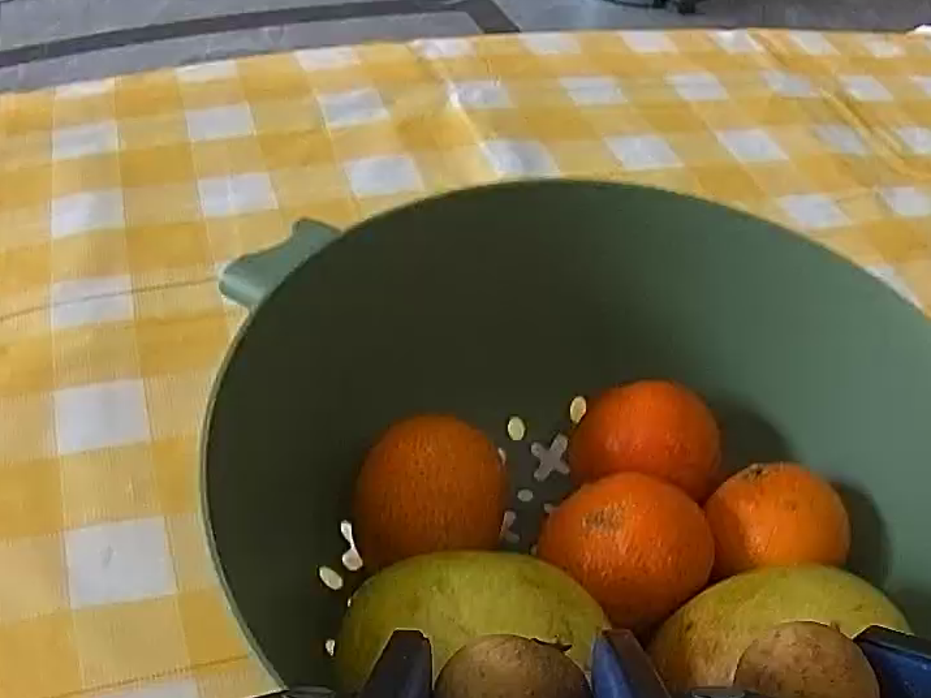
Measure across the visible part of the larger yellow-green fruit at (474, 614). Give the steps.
Real size: about 5.5 cm
Edges: (340, 628), (596, 603)
Size in pixels = sqrt((596 - 340)^2 + (628 - 603)^2) = 257 px
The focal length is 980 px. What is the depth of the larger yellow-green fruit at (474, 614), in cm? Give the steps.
Distance = focal length * real size / size in pixels = 980 * 5.5 / 257 = 21.0 cm
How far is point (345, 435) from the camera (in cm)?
24.3
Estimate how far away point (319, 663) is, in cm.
19.4
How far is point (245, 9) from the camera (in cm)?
136.5
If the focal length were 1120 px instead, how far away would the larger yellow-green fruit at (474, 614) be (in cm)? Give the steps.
Distance = focal length * real size / size in pixels = 1120 * 5.5 / 257 = 24.0 cm
